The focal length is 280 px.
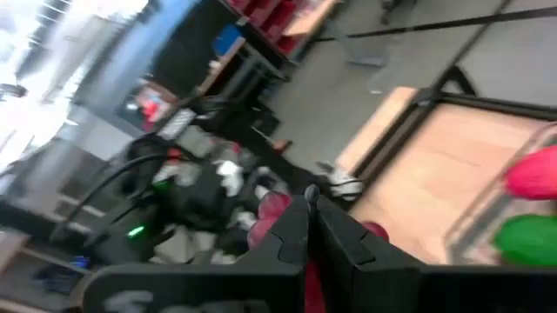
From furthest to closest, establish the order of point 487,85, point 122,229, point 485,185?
1. point 487,85
2. point 485,185
3. point 122,229

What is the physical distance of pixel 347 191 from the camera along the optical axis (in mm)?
728

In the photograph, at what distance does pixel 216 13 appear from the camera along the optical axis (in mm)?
4101

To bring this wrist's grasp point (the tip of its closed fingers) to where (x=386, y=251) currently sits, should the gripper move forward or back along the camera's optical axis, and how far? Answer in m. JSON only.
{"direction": "back", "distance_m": 0.047}

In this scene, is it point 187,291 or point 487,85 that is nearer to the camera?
point 187,291

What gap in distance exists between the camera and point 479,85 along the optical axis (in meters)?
1.686

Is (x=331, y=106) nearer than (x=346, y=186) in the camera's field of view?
No

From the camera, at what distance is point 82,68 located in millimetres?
4011

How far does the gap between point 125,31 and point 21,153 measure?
239.5 cm

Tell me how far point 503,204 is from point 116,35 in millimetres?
4775

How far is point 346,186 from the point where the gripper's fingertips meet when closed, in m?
0.650

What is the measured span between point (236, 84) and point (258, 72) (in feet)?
1.251

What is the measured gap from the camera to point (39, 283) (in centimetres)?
447.8

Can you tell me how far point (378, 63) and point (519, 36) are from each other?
46.06 inches

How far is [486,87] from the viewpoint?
5.367 ft

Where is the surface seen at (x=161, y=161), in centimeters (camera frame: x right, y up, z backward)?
(-16.4, -0.4, -38.8)

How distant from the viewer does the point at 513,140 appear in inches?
19.78

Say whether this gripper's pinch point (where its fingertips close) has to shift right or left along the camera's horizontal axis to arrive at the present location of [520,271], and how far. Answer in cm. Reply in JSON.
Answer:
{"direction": "right", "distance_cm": 1.9}

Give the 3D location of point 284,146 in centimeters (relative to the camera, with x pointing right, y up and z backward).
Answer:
(5.0, 13.3, -323.0)

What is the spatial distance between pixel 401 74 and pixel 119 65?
152.02 inches

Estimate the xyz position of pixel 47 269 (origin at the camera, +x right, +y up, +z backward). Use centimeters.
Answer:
(-381.8, -184.0, -456.9)

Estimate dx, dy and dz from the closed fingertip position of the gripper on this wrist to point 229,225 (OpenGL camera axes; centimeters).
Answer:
(-7.4, -6.7, -24.5)

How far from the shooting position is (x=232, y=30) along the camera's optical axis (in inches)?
156.92

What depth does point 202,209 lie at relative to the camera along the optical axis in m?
0.352

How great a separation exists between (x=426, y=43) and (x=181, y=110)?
2.458 metres

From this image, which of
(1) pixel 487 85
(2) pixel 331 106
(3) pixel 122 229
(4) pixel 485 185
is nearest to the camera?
(3) pixel 122 229

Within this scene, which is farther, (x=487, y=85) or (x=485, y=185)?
(x=487, y=85)
